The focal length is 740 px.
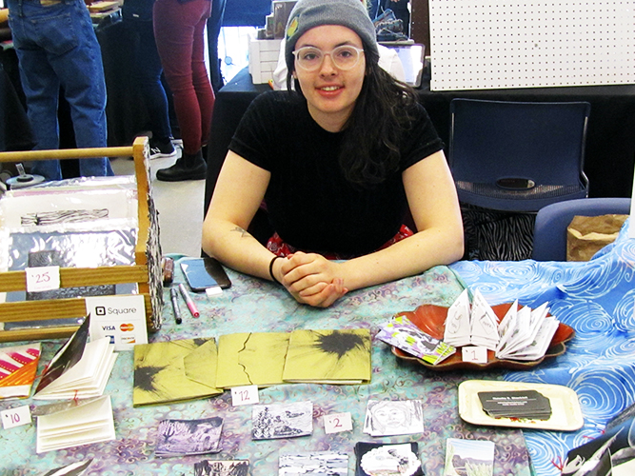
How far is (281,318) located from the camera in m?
1.40

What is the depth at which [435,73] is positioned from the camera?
3.00 m

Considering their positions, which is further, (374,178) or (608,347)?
(374,178)

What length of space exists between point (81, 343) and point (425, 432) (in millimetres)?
557

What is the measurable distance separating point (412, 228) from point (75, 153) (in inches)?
44.7

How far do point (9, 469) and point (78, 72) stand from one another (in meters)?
2.94

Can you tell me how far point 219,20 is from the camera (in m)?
4.93

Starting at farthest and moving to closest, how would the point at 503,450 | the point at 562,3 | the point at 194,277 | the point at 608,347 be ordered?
the point at 562,3 > the point at 194,277 > the point at 608,347 > the point at 503,450

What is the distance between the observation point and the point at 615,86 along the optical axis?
303 cm

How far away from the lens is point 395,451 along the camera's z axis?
1.04 m

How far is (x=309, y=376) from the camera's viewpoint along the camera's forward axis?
3.97 ft

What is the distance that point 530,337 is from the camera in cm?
122

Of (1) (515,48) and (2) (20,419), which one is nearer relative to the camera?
(2) (20,419)

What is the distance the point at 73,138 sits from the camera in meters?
4.44

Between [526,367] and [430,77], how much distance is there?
2158 mm

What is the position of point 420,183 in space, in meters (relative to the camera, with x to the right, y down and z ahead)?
(0.24, -0.13, 1.72)

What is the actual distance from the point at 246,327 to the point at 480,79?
1.99 metres

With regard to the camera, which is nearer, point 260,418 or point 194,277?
point 260,418

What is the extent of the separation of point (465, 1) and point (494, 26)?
15cm

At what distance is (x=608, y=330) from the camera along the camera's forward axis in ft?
4.30

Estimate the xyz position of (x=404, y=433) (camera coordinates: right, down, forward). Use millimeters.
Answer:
(127, 287, 1084)

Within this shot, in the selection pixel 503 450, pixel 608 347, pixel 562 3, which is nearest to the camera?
pixel 503 450

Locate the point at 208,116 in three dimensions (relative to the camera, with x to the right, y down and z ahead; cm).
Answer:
(-69, -77, 478)
